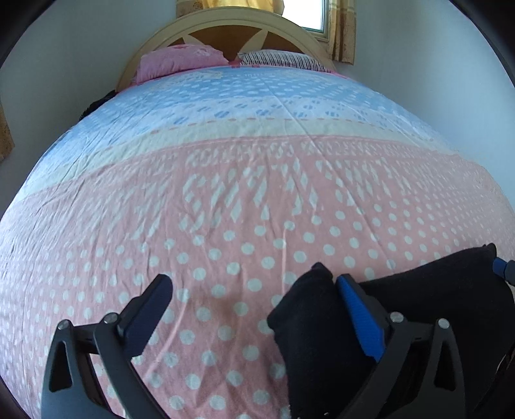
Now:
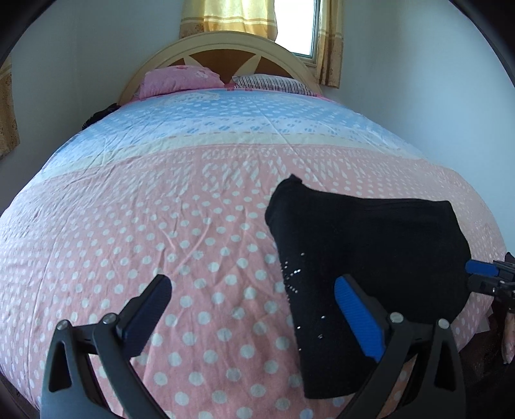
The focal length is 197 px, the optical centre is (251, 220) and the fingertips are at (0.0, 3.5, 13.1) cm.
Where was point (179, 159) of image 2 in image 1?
[155, 168]
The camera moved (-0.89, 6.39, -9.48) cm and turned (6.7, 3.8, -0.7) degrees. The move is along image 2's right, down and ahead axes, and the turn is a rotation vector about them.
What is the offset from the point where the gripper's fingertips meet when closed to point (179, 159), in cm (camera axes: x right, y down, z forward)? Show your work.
Same point in image 1: (155, 168)
Lens distortion: large, but it mostly cancels out here
With the camera's turn undone = (155, 168) rotated by (-6.7, -3.8, 0.7) degrees = (141, 189)
Parallax in x = 141 - 179 = -38 px
Pixels from centre = 141 - 251 = -110 px
Depth = (focal length * move right - pixels from centre * move ahead) / parallax = (197 * (-0.89) - (-110) * (-9.48)) / (-38) = (-175.33 - 1042.8) / (-38) = -1218.13 / (-38) = 32.1 cm
Right of the camera: about -12.8 cm
Down from the camera: about -10.8 cm
Offset = (right, down, depth) - fingertips = (-12.8, -10.8, 32.1) - (0.0, 3.5, 13.1) = (-12.8, -14.3, 19.0) cm
Between the fingers? no
